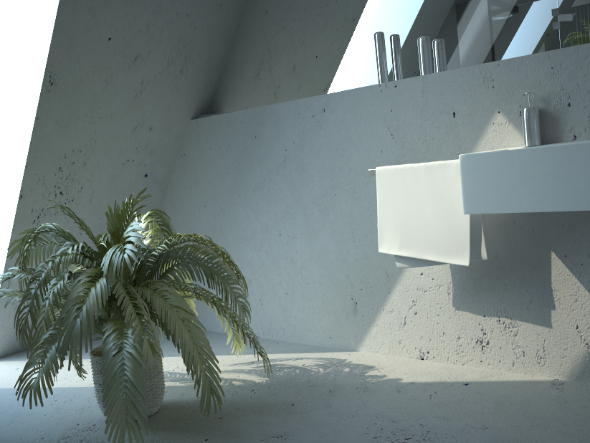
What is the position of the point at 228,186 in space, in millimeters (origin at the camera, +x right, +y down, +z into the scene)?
(-363, -189, 3453)

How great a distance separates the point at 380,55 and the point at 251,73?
86 cm

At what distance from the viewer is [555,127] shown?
2.32m

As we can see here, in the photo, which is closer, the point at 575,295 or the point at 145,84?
the point at 575,295

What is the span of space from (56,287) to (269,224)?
127 centimetres

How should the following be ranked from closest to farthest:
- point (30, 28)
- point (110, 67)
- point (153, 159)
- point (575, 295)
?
point (575, 295) → point (30, 28) → point (110, 67) → point (153, 159)

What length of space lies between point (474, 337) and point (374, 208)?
70cm

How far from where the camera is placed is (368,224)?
2.90 m

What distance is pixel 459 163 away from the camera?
7.75ft

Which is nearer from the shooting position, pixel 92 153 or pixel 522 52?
pixel 522 52

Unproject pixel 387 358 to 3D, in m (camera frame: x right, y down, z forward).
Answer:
(0.42, 0.62, 2.89)

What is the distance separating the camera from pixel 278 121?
316 cm

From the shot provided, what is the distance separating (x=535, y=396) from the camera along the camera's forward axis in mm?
2308

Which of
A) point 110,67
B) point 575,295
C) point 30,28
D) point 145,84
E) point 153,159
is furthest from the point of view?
point 153,159

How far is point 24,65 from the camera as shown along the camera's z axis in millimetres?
2841

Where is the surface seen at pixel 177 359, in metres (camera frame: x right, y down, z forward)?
(-0.60, 0.70, 3.23)

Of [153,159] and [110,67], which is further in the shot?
[153,159]

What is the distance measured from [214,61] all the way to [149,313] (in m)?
1.73

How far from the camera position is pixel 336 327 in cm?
311

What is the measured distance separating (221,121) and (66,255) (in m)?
1.42

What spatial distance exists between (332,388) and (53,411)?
1174 millimetres

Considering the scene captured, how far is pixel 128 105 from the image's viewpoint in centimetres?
319

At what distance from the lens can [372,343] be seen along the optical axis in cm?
299
